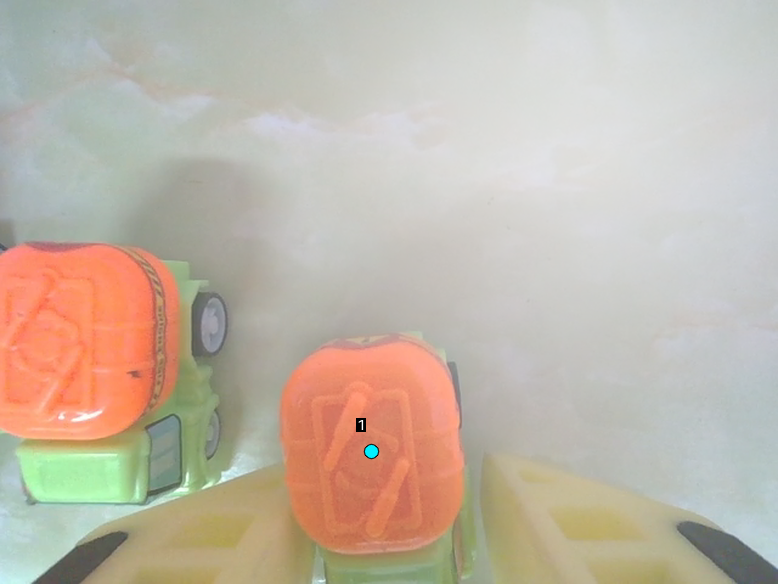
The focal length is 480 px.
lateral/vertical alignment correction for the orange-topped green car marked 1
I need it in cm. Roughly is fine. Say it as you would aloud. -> Left by zero centimetres, then up by three centimetres.
